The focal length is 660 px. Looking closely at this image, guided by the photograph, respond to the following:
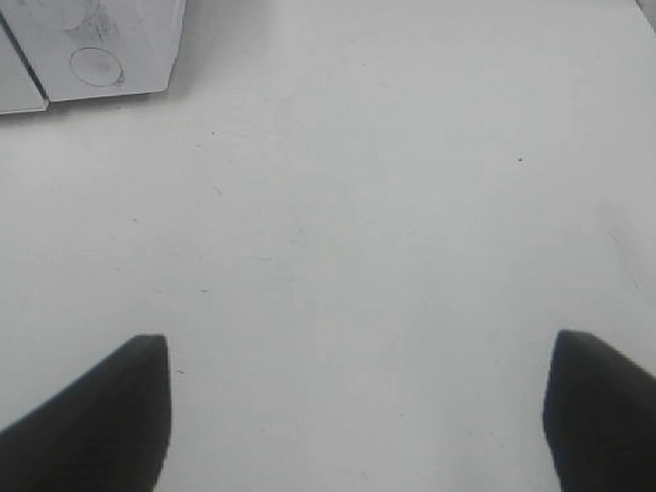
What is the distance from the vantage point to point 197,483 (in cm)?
35.0

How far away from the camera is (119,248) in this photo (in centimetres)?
44.7

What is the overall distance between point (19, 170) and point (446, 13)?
0.37 m

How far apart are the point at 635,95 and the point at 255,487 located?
0.39 metres

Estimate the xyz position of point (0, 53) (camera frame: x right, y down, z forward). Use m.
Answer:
(-0.234, -0.139, 0.481)

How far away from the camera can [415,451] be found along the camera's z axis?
1.135ft

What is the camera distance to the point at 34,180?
0.49 m

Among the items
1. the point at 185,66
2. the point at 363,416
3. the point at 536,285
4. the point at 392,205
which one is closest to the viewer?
the point at 363,416

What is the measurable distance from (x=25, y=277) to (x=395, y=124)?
0.28 meters

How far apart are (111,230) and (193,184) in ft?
0.21

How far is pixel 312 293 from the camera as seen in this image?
410mm

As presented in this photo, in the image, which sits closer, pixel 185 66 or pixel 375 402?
pixel 375 402

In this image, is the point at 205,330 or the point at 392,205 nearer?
the point at 205,330

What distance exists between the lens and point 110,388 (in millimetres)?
97

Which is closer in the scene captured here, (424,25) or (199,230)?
(199,230)

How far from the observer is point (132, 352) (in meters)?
0.11

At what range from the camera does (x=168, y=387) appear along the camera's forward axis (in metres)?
0.12

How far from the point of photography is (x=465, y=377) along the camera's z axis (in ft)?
1.20

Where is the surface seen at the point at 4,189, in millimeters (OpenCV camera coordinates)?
(-234, -42, 492)

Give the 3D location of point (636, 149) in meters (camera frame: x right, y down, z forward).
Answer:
(0.218, -0.068, 0.456)

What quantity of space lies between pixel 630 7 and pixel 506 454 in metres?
0.41

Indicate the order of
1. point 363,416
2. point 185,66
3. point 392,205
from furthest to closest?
point 185,66, point 392,205, point 363,416

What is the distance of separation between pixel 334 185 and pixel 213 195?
0.282 feet
